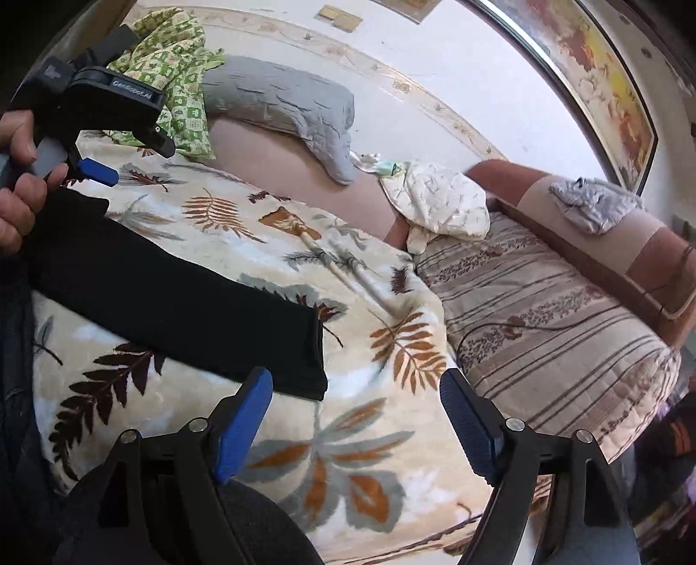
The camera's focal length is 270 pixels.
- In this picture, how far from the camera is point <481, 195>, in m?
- Around 0.714 metres
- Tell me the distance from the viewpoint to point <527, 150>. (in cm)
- Around 93.5 centimetres
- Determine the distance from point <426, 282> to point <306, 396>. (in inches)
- Around 19.7 inches
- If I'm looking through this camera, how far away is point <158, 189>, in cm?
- Around 31.6 centimetres
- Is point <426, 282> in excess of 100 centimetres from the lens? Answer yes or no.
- No
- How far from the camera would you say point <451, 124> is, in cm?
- Around 87.0 centimetres
